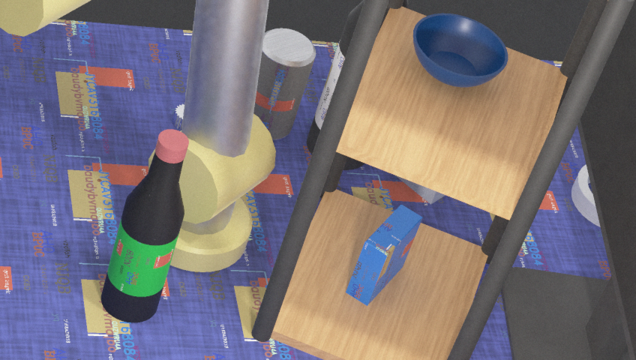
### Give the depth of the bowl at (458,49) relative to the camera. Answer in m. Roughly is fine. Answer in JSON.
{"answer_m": 2.0}

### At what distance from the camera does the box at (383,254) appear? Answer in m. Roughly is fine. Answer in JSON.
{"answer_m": 2.0}

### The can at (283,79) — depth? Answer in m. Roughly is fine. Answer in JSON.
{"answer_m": 2.2}

